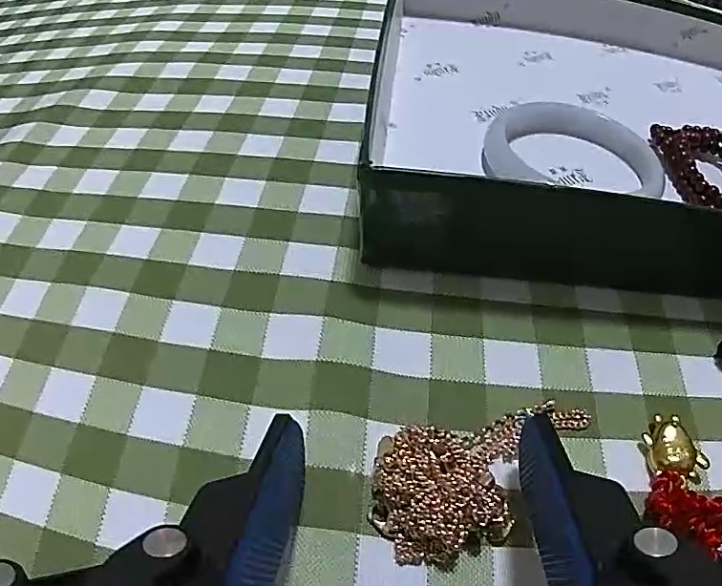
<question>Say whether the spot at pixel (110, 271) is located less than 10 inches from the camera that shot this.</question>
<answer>Yep.</answer>
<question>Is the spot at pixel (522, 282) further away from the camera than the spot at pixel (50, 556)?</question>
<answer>Yep.</answer>
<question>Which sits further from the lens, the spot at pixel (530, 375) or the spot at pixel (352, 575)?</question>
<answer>spot at pixel (530, 375)</answer>
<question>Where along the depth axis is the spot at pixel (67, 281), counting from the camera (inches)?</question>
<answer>6</answer>
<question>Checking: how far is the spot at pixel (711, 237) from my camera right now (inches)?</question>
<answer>6</answer>
